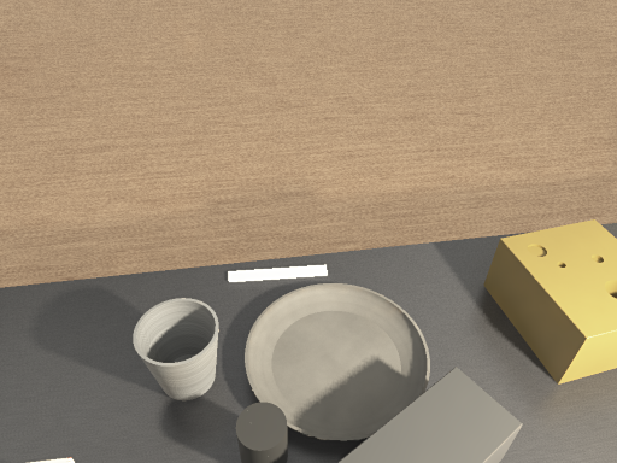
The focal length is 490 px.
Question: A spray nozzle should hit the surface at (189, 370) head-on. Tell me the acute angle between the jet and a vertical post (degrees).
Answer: 81°.

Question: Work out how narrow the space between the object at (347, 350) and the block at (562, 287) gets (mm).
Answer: 114 mm.

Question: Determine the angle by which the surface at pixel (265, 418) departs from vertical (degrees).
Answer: 90°.

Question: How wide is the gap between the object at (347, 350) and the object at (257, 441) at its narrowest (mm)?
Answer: 4 mm.

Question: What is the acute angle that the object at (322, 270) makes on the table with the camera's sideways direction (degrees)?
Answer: 6°.

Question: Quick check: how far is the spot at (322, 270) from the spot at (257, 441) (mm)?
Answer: 250 mm.

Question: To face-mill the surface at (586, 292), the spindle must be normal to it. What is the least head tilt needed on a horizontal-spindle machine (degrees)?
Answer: 90°.

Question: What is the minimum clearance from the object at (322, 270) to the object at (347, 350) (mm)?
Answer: 34 mm.

